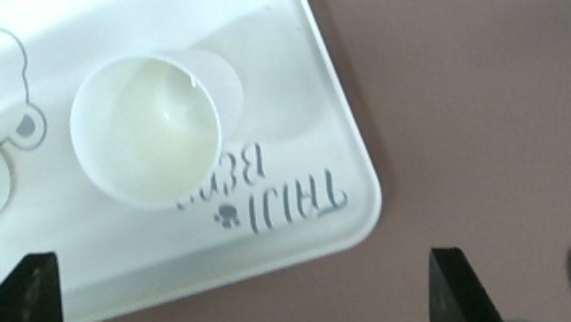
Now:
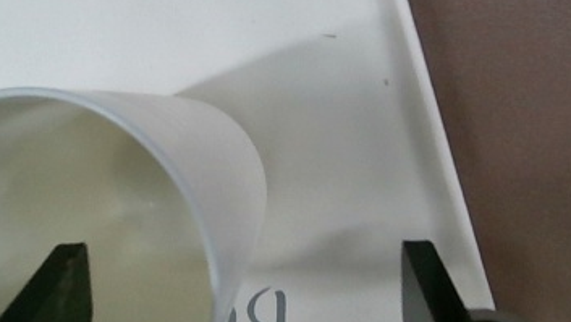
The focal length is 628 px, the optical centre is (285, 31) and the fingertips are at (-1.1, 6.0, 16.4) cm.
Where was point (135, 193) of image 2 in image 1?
[175, 101]
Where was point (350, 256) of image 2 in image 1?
[290, 122]
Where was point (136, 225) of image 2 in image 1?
[176, 118]
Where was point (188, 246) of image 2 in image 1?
[206, 126]
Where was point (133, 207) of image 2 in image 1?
[174, 109]
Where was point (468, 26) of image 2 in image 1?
out of view
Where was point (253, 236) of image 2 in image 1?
[239, 117]
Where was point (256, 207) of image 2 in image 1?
[239, 102]
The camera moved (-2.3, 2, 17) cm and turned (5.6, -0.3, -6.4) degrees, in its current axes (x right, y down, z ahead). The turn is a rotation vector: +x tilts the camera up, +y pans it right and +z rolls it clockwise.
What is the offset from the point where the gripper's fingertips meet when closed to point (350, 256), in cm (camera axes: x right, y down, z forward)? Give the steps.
Match in image 1: (290, 122)
Lens distortion: small
Without the rotation = (290, 122) rotated by (-5.6, 0.3, 6.4) degrees = (280, 186)
Disparity in x = 280 − 350 = -70 px
Pixels from centre = 280 − 285 = -5 px
Depth = (focal length × move right − pixels from centre × move ahead) ÷ disparity = (628 × (-2.3) − (-5) × 17) ÷ (-70) = (-1444.4 − (-85)) ÷ (-70) = -1359.4 ÷ (-70) = 19.4 cm
Right of the camera = (x − centre x) × depth ÷ focal length = (350 − 285) × 19.4 ÷ 628 = 2.0 cm
Down from the camera = (y − centre y) × depth ÷ focal length = (256 − 31) × 19.4 ÷ 628 = 7.0 cm
From the fingertips = (right, down, depth) − fingertips = (2.0, 7.0, 19.4) − (-1.1, 6.0, 16.4) = (3.1, 1.0, 3.0) cm
Is that point where the fingertips would close? no
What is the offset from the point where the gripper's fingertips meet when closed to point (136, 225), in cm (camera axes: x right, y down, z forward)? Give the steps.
Match in image 1: (176, 118)
Lens distortion: small
Without the rotation = (176, 118) rotated by (-5.6, 0.3, 6.4) degrees = (165, 169)
Disparity in y = 169 − 225 = -56 px
Pixels from centre = 169 − 31 = 138 px
Depth = (focal length × move down − pixels from centre × move ahead) ÷ disparity = (628 × 2 − 138 × 17) ÷ (-56) = (1256 − 2346) ÷ (-56) = -1090 ÷ (-56) = 19.5 cm
Right of the camera = (x − centre x) × depth ÷ focal length = (136 − 285) × 19.5 ÷ 628 = -4.6 cm
Down from the camera = (y − centre y) × depth ÷ focal length = (225 − 31) × 19.5 ÷ 628 = 6.0 cm
From the fingertips = (right, down, depth) − fingertips = (-4.6, 6.0, 19.5) − (-1.1, 6.0, 16.4) = (-3.5, 0.0, 3.1) cm
Is that point where the fingertips would close? no
